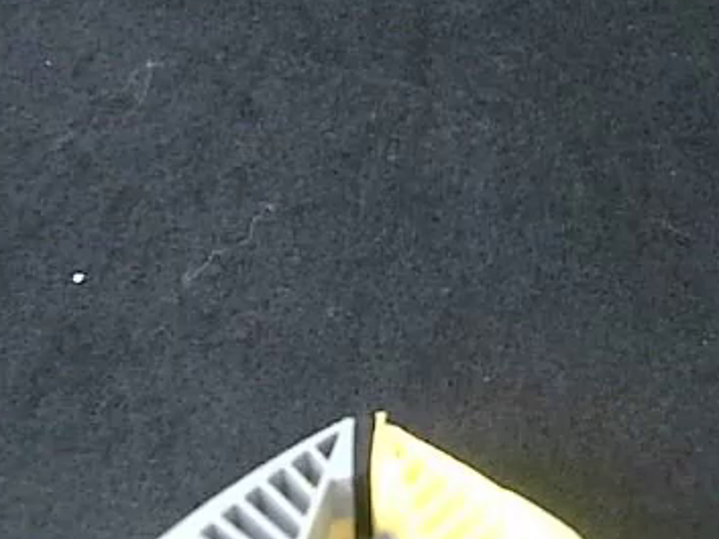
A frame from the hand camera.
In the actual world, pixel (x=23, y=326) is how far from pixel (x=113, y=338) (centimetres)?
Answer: approximately 1.7 cm
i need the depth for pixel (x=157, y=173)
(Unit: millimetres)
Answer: approximately 184 mm
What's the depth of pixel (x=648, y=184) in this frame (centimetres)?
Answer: approximately 17.7 cm
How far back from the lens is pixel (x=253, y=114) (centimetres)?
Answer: approximately 18.8 cm
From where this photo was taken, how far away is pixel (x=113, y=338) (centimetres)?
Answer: approximately 17.1 cm
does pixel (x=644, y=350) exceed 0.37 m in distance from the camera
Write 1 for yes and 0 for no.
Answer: 0
